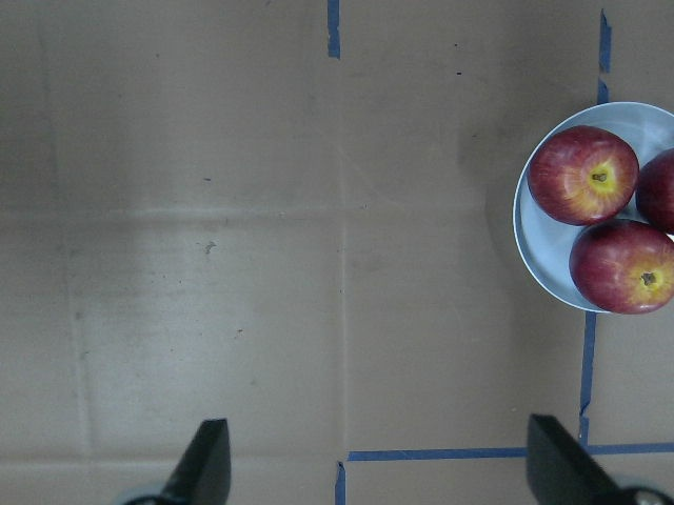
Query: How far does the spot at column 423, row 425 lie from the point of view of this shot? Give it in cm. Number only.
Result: 46.4
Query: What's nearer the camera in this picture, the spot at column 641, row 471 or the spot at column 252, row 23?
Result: spot at column 252, row 23
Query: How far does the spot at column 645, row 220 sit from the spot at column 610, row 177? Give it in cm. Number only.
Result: 8.3
